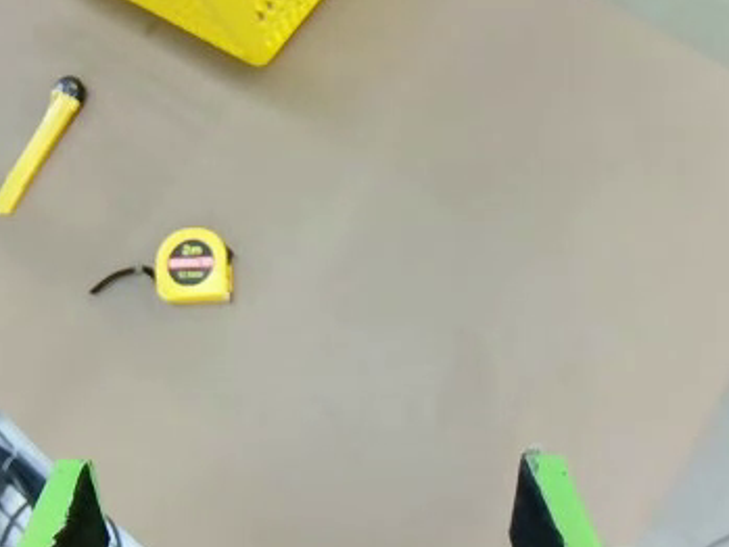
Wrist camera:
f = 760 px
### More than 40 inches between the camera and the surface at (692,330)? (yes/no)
no

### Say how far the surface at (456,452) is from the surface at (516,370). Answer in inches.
2.9 inches

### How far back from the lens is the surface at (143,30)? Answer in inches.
26.6 inches

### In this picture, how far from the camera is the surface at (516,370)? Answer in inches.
21.6 inches

